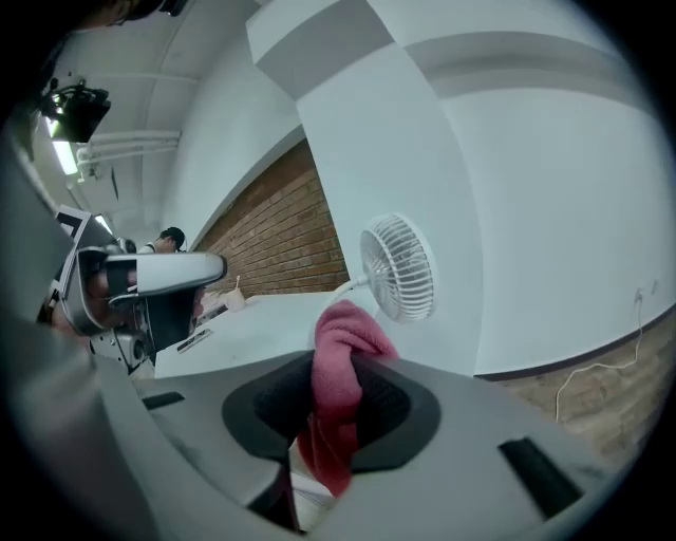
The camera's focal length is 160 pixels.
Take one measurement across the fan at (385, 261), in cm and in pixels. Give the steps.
Physical size ≈ 11.2 cm
Edges: (380, 306), (392, 213)
Size in pixels = √((392 - 380)² + (306 - 213)²) = 94 px
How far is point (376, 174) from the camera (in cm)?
39.0
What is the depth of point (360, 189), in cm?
42.6
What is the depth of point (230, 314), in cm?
65.4
